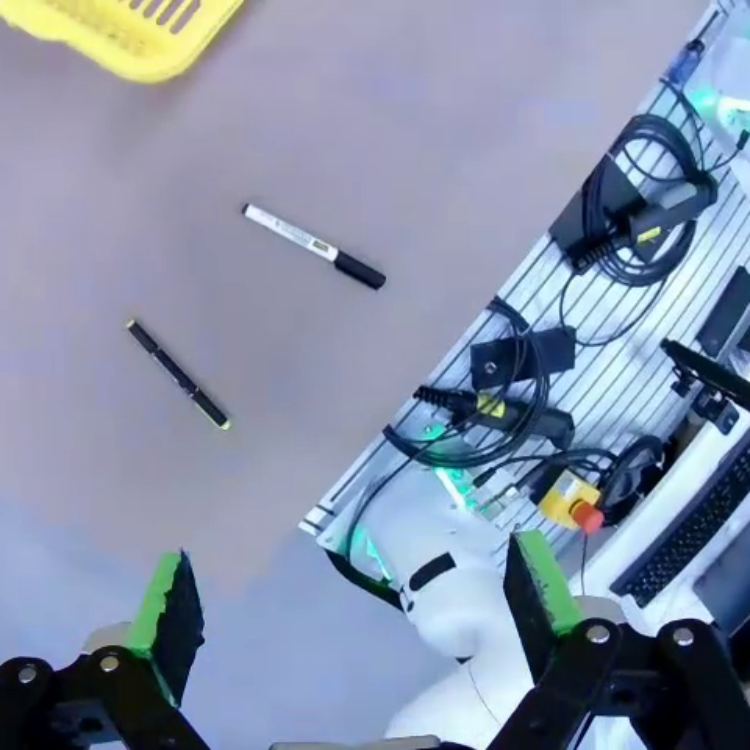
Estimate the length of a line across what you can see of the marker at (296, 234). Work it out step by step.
True span ≈ 13.5 cm
Opposite edges: (244, 205), (381, 283)
Span in pixels = √((381 - 244)² + (283 - 205)²) = 158 px
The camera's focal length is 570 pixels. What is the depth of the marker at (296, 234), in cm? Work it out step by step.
Depth = focal length · true span / span in pixels = 570 · 13.5 / 158 = 48.7 cm
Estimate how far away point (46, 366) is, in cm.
47.8
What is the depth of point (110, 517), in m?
0.552
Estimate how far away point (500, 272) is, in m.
0.509
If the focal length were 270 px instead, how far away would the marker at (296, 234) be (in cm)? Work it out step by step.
Depth = focal length · true span / span in pixels = 270 · 13.5 / 158 = 23.1 cm
